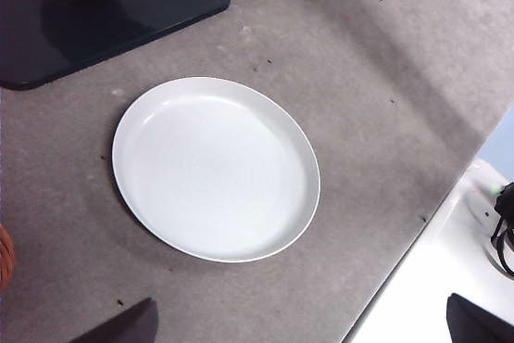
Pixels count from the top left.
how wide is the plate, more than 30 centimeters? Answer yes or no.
no
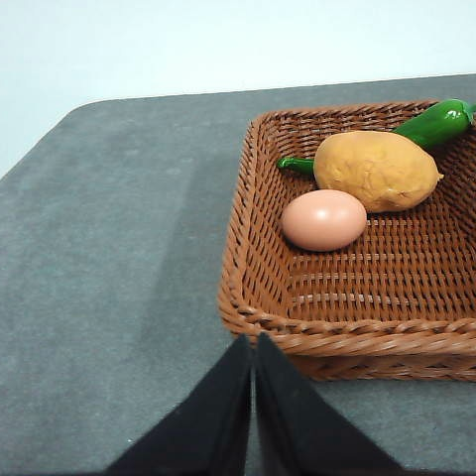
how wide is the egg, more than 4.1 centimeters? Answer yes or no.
yes
